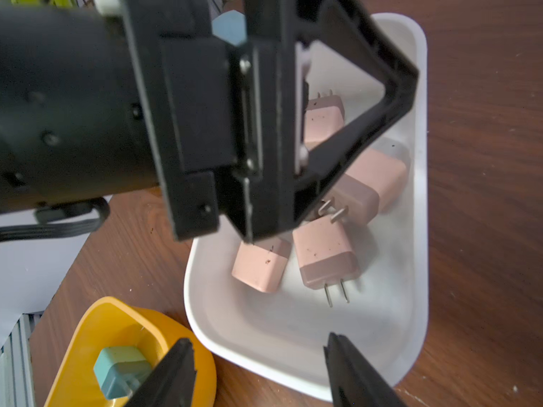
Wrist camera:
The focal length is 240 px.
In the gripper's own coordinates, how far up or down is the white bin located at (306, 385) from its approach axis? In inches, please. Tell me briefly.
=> You'd move 1.7 in down.
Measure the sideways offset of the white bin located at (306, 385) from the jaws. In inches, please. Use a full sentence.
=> Compared with the fingertips, the white bin located at (306, 385) sits off to the side by 1.1 in right.
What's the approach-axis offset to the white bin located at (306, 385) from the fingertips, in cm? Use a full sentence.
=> Counting only the direction the gripper points, the white bin located at (306, 385) is ahead of the jaw tips by 1.3 cm.
